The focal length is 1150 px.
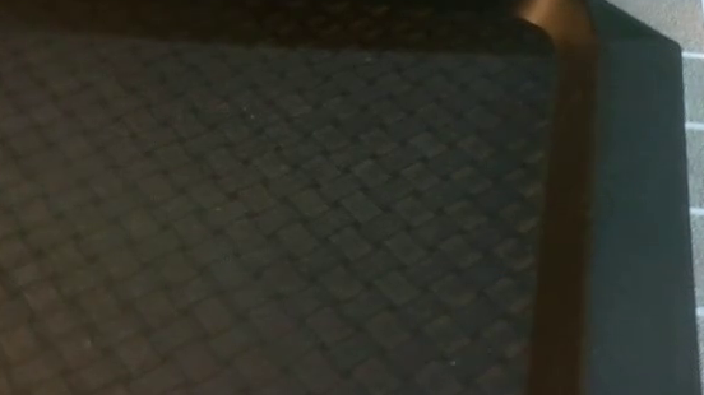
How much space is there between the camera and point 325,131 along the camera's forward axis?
35.4cm

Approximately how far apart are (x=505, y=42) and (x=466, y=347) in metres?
0.131

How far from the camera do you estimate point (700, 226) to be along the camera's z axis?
314 millimetres

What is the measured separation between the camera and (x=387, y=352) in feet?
0.944

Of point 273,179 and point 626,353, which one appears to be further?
point 273,179

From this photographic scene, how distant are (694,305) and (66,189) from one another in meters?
0.180

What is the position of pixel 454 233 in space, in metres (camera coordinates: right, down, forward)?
(0.028, 0.010, 0.316)

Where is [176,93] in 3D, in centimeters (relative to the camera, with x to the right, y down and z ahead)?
(-5.5, -3.3, 37.2)

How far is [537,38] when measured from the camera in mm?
379

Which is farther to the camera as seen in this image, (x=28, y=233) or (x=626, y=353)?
(x=28, y=233)

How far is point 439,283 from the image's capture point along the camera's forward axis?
0.996 ft

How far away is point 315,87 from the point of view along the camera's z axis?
0.370m

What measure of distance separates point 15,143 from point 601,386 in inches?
7.83

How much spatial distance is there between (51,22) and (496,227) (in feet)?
0.591

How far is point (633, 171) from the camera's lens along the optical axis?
29.4 centimetres

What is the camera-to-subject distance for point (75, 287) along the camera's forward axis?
12.34 inches

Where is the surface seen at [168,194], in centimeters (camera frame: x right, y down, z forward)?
(-5.1, -0.1, 33.8)

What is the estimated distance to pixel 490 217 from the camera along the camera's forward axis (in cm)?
32.1

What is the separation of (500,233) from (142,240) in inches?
3.81

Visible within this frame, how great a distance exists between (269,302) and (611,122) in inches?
4.04
